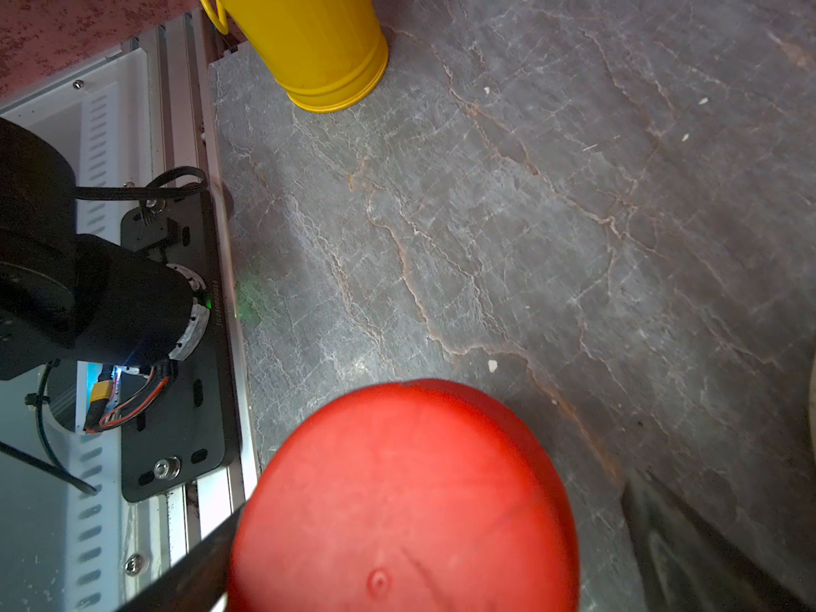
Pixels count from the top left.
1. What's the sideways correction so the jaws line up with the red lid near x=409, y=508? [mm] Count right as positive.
-9
